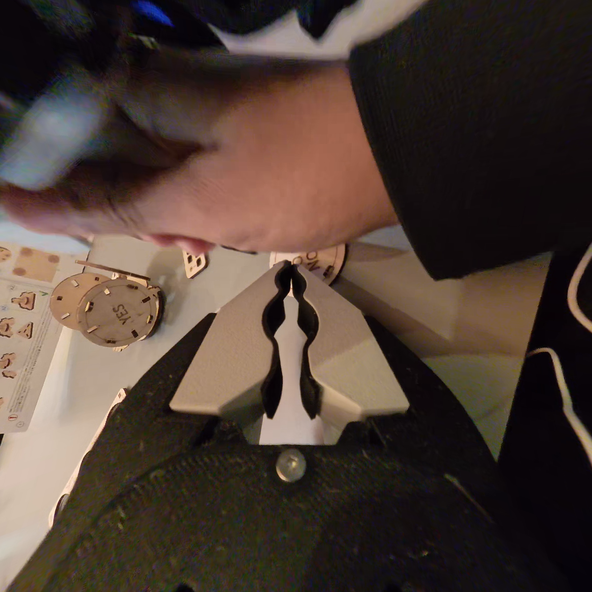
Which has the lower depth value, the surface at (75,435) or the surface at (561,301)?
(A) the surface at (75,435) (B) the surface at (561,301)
B
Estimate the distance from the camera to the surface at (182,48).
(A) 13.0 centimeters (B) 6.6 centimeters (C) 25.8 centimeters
B
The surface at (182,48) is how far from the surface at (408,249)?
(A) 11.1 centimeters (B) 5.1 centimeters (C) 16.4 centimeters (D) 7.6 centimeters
A
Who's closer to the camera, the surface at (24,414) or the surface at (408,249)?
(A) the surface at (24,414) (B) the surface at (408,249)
B
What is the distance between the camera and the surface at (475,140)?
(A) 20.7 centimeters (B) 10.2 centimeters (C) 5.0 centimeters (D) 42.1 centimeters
C
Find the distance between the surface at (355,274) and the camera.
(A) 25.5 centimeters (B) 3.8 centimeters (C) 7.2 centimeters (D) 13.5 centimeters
D
